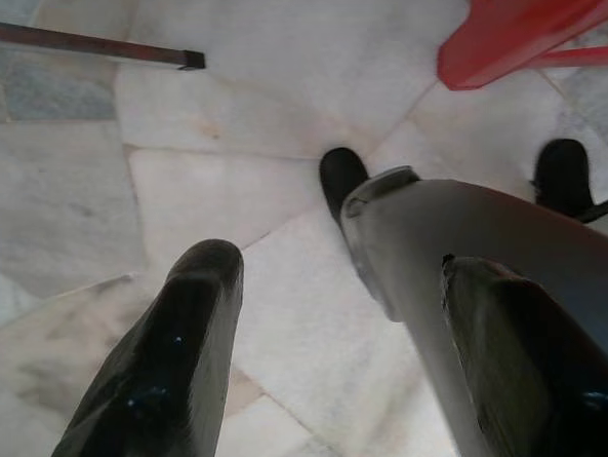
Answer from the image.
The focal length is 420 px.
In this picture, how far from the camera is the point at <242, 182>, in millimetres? 629 mm
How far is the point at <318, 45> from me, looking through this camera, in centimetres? 58.9 cm
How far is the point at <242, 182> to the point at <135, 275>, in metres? 0.229 m
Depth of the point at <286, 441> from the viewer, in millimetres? 707 mm
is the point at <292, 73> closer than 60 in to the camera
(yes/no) yes
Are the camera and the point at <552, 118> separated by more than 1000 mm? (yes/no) no
